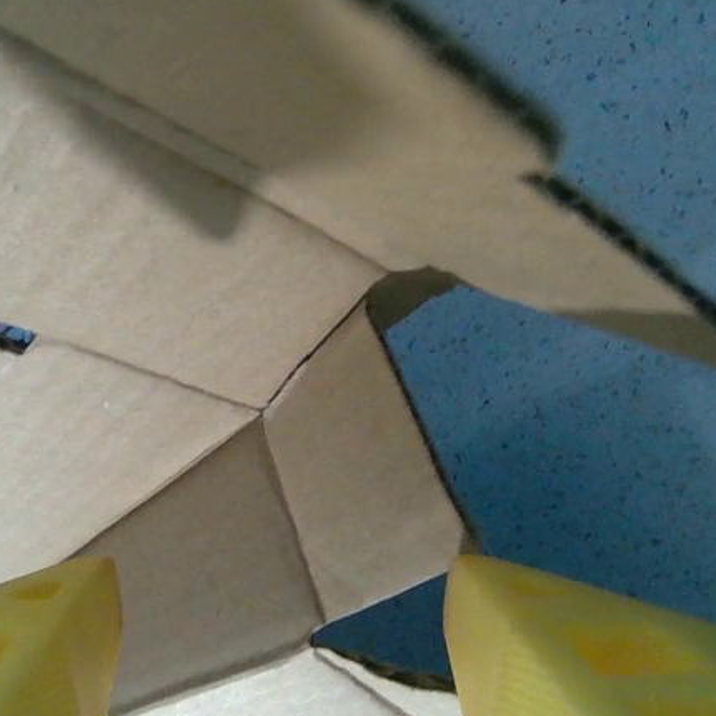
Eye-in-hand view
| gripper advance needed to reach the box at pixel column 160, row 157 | 0.028 m |
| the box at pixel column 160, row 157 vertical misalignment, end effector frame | 0.055 m up |
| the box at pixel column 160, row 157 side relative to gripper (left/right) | left |
